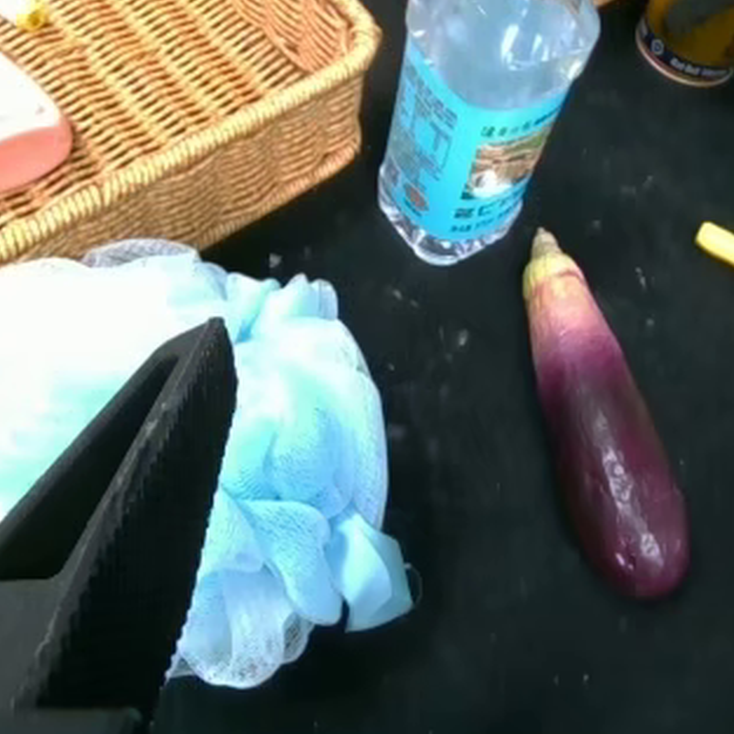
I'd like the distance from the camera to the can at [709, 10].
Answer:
around 37.8 centimetres
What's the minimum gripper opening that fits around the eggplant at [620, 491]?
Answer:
around 3.9 centimetres
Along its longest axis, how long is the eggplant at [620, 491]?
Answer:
around 15.4 centimetres
